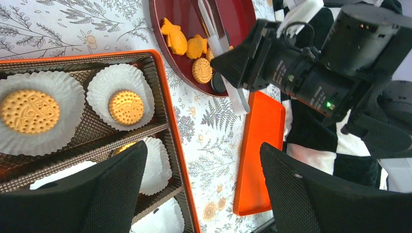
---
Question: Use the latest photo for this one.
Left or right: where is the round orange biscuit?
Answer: left

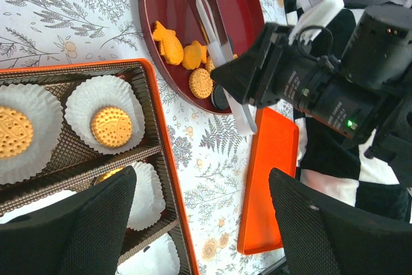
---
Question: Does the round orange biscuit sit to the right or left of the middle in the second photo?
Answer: left

